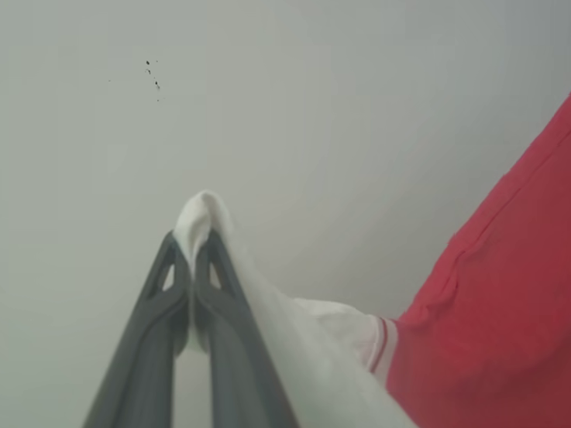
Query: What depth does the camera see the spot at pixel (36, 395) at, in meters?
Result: The depth is 0.422 m.
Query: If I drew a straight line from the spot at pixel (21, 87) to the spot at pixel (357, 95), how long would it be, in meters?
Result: Around 0.429 m.
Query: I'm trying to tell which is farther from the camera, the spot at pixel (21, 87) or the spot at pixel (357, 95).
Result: The spot at pixel (357, 95) is the farther one.
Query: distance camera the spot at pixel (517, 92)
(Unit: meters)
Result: About 0.624 m from the camera.
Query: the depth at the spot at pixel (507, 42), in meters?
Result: It's 0.610 m away.
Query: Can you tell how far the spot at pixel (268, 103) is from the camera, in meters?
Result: It's about 0.496 m away.
